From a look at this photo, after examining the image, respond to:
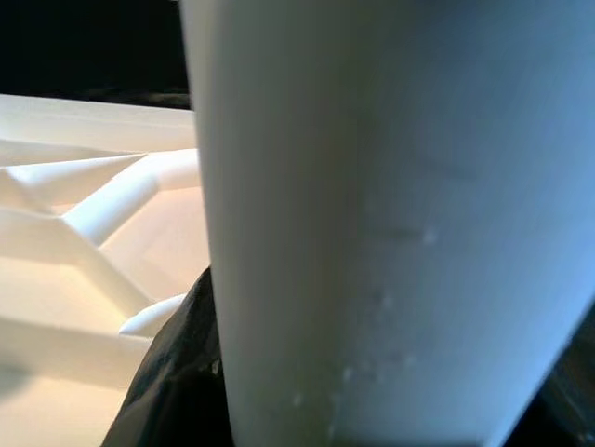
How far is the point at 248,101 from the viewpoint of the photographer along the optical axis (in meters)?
0.05

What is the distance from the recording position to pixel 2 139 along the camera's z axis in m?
0.33

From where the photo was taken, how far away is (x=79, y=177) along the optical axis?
0.26 meters

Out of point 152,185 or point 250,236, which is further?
point 152,185

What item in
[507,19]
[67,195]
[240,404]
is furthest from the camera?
[67,195]

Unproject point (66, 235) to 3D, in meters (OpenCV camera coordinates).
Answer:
(-0.130, 0.009, 0.209)

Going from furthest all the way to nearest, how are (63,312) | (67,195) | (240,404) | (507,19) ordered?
(67,195), (63,312), (240,404), (507,19)

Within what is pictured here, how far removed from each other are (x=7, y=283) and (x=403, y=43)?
0.663 feet

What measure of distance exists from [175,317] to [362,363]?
3.4cm

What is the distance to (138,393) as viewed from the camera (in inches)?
2.31

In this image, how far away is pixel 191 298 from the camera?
0.232 ft

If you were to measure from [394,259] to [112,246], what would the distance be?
0.20 metres

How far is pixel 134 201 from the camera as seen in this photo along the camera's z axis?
0.26 meters

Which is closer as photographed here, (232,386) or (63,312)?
(232,386)

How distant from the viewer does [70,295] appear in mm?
163

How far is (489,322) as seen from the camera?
0.06 meters

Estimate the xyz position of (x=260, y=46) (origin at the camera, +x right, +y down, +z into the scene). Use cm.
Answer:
(-0.5, -2.1, 4.5)

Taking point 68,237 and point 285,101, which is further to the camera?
point 68,237

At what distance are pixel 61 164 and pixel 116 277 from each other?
0.445ft

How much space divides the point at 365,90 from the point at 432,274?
2.6 centimetres

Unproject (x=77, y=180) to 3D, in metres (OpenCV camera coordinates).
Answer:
(-0.154, -0.027, 0.262)

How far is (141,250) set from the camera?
0.21 m
